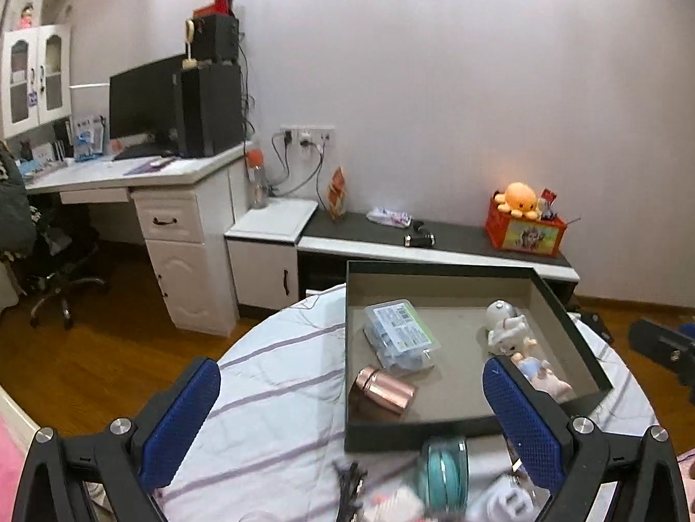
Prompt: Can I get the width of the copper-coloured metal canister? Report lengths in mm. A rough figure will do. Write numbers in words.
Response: Twenty-nine millimetres.

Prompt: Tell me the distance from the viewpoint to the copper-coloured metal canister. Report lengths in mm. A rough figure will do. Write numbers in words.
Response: Two hundred sixty-one millimetres.

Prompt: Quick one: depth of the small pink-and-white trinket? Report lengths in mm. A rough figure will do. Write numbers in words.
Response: One hundred seventy-eight millimetres.

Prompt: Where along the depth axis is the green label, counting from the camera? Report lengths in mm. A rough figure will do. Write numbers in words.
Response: Three hundred twenty-seven millimetres.

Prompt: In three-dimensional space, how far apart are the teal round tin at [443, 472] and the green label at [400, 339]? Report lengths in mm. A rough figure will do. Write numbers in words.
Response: One hundred fifty-four millimetres.

